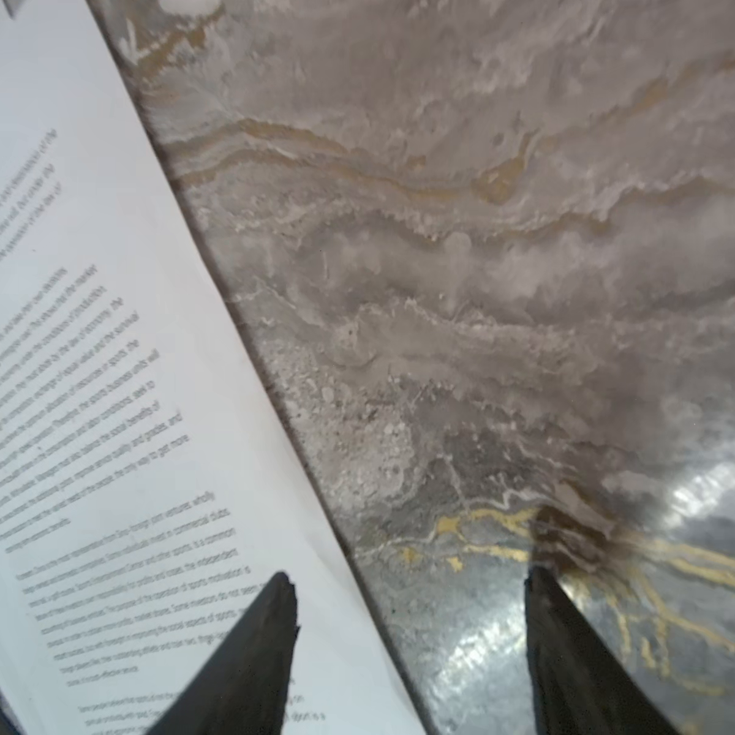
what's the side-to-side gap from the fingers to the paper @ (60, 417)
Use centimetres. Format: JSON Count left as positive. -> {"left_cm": 12.8}
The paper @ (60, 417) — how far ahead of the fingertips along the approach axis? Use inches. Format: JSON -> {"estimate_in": 2.7}
